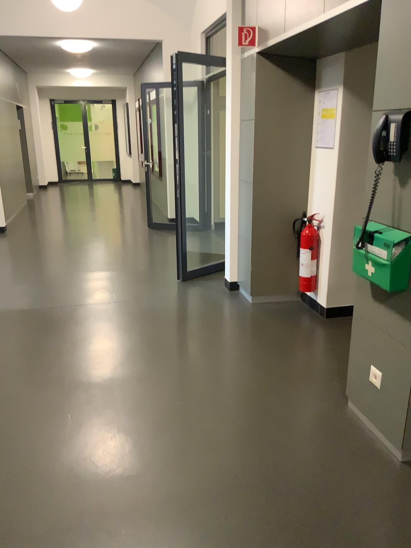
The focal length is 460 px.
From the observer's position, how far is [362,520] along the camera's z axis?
1843 mm

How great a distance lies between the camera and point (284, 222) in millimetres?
3969

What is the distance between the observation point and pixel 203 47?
15.2ft

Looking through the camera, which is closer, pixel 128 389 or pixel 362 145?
pixel 128 389

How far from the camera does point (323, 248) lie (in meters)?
3.71

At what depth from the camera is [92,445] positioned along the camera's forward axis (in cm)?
228

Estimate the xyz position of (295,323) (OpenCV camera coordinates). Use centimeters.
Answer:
(74, 45, 373)

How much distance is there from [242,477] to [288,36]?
2604mm

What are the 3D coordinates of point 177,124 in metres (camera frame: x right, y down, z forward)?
(-0.26, -1.38, 4.38)

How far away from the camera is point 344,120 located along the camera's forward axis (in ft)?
11.0

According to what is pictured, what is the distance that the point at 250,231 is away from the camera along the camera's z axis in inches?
158

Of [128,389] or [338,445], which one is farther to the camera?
[128,389]

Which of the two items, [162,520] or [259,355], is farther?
[259,355]

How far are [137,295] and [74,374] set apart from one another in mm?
1461

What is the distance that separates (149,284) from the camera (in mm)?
4629

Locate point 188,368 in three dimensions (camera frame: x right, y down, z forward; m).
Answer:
(-0.11, 0.66, 3.02)

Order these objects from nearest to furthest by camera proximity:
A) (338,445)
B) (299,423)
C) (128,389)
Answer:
(338,445), (299,423), (128,389)

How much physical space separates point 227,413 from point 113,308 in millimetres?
1799

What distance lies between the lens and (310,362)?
309cm

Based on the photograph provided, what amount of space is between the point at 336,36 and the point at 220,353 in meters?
2.23

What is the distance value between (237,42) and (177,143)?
45.4 inches

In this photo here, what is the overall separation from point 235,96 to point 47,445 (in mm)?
3084

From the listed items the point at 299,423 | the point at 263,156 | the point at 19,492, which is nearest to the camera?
the point at 19,492
